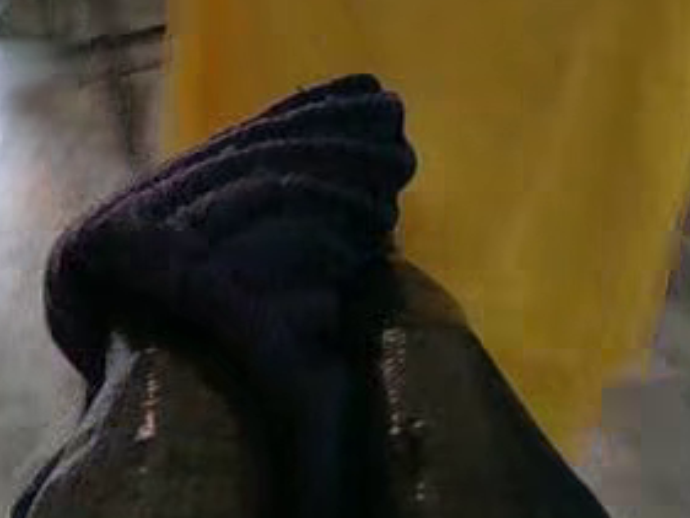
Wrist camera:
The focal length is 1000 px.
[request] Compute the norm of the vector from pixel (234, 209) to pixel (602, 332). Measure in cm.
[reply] approximately 47.0cm
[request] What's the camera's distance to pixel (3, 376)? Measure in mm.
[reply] approximately 1060mm
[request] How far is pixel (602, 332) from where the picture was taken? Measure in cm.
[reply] approximately 52.4cm
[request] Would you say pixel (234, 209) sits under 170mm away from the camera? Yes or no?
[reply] yes
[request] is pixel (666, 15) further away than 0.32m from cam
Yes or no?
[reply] yes
